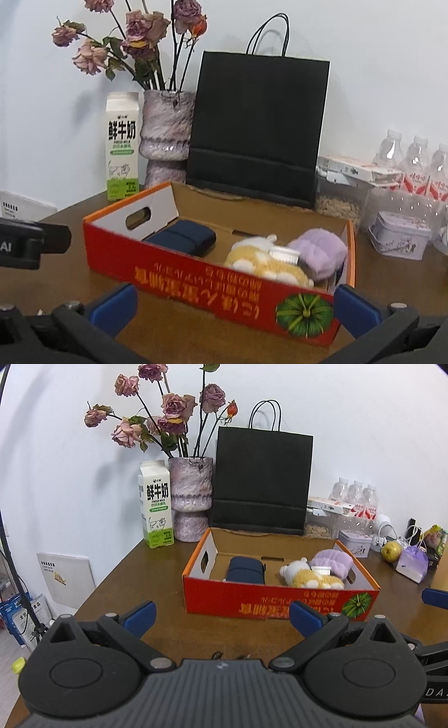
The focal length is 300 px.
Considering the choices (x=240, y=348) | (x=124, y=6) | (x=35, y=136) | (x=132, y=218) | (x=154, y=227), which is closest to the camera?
(x=240, y=348)

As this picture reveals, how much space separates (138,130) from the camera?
619 millimetres

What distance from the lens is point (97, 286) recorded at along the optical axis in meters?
0.338

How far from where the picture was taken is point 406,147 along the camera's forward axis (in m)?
0.565

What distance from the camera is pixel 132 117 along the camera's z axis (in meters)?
0.607

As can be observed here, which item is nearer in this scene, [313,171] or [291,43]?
[313,171]

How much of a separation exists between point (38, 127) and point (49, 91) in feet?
0.442

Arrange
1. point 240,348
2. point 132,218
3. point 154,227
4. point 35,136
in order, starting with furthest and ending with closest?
point 35,136
point 154,227
point 132,218
point 240,348

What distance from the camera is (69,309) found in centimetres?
7.9

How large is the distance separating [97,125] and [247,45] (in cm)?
47.8

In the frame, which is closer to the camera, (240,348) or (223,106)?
(240,348)

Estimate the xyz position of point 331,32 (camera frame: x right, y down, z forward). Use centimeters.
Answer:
(22.7, -33.2, 56.9)

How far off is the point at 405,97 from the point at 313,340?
1.747ft

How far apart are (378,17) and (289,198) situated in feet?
1.473

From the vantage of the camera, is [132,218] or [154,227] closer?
[132,218]

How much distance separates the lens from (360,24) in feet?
1.782

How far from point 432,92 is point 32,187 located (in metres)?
1.266

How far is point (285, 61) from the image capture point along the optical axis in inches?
20.23

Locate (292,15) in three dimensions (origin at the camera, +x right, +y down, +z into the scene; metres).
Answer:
(0.145, -0.374, 0.588)

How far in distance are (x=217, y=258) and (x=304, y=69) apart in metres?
0.354

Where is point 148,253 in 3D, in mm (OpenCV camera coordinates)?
(-84, 77, 320)

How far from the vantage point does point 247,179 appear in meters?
0.585

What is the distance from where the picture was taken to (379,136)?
1.918 ft
